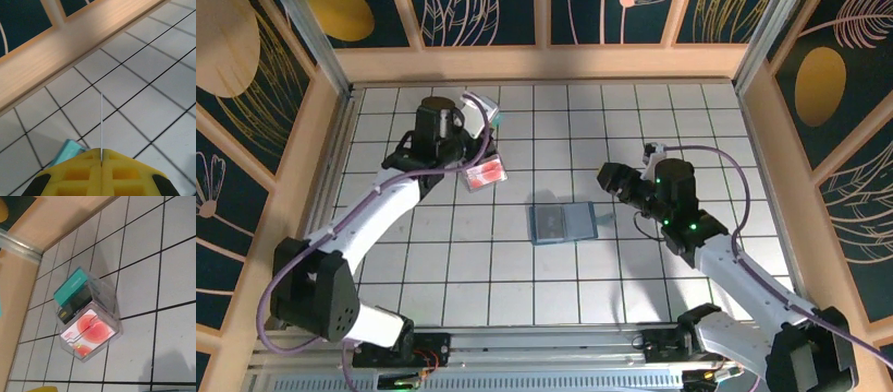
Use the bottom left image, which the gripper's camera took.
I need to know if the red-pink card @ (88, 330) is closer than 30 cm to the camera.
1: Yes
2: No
2

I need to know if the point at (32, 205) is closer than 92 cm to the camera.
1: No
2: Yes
2

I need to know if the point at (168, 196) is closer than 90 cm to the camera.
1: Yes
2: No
1

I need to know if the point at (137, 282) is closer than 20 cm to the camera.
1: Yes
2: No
2

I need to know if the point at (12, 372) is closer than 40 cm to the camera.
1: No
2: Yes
1

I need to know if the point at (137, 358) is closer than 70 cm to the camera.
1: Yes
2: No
1

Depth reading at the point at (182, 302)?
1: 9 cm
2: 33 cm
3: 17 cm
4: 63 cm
2

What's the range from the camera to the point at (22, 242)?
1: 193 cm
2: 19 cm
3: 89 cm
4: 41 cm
3

